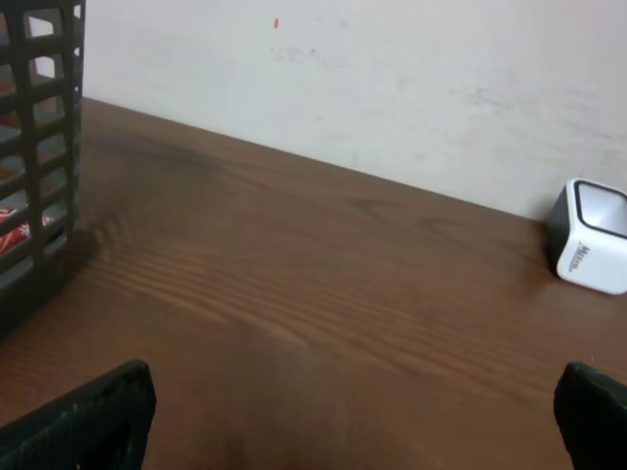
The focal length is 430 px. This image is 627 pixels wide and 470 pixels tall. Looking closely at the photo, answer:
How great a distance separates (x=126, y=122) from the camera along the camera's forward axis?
2.020ft

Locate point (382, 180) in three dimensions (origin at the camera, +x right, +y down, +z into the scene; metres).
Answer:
(0.099, -0.078, 0.603)

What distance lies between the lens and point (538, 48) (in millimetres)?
487

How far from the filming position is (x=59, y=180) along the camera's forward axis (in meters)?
0.28

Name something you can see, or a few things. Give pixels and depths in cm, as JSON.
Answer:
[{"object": "pale wall", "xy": [453, 80], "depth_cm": 52.7}]

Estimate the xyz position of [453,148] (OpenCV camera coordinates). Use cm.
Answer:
(19.3, -11.9, 56.8)

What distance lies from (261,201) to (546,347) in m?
0.33

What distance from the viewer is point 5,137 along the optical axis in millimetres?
224

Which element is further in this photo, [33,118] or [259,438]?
[259,438]

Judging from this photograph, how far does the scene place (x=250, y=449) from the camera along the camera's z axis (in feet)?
0.83

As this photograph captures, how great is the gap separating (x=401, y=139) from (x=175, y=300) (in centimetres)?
37.7

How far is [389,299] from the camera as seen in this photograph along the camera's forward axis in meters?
0.39

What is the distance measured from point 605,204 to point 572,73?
16.5cm

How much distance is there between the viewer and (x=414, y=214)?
53.6cm

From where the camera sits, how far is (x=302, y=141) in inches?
24.22

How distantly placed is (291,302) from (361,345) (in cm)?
7.0

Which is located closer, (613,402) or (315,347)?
(613,402)

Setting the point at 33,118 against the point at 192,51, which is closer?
the point at 33,118
